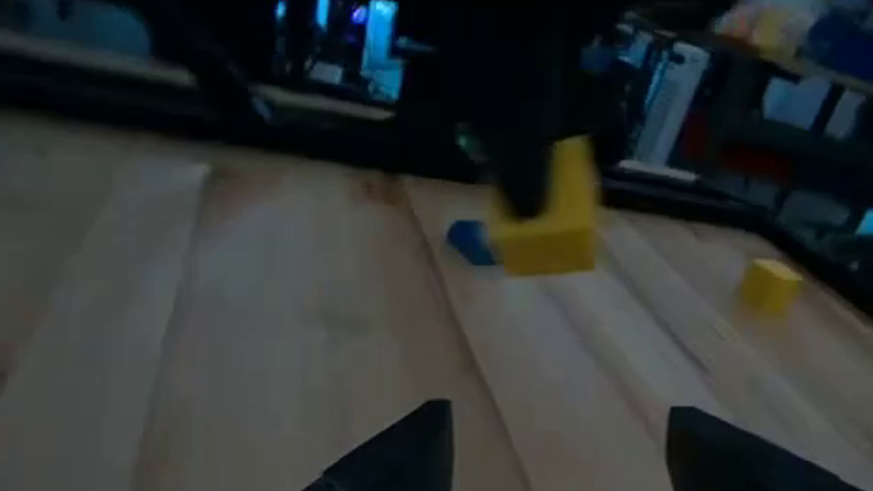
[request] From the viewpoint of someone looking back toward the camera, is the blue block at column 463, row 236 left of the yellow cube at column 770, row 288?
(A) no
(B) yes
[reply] A
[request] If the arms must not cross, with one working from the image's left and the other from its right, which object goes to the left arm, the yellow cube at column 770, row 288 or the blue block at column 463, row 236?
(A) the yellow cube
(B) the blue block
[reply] B
